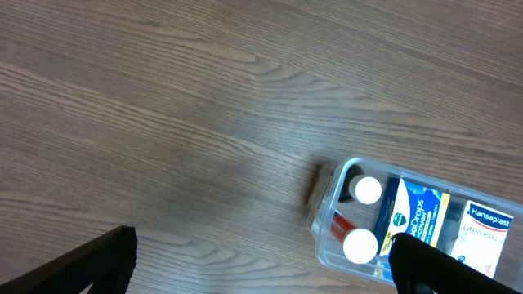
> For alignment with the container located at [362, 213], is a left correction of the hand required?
no
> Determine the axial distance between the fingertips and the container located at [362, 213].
24.7 cm
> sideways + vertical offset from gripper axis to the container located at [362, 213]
right 15.2 cm; down 19.5 cm
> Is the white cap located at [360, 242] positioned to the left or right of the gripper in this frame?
right
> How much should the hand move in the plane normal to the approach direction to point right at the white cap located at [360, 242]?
right 9.6 cm; down 12.4 cm
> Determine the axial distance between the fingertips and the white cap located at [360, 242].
12.1 cm
